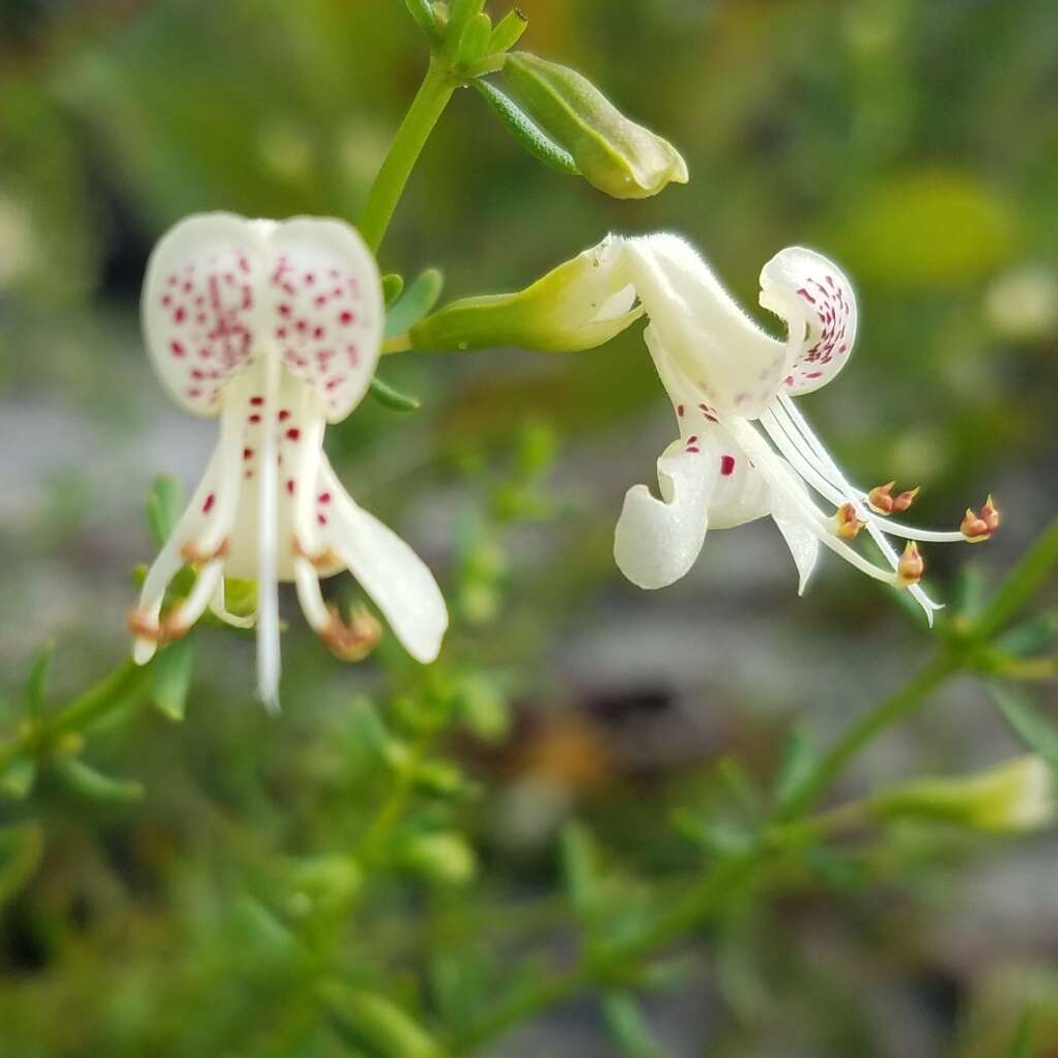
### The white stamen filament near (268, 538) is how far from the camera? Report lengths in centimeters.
7.7

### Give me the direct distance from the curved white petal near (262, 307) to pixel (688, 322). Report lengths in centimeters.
1.4

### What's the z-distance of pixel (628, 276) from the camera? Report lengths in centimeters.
8.1

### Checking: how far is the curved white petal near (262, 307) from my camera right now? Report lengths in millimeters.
79

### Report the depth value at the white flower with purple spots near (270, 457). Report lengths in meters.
0.081

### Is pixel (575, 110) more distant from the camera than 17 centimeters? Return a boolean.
false

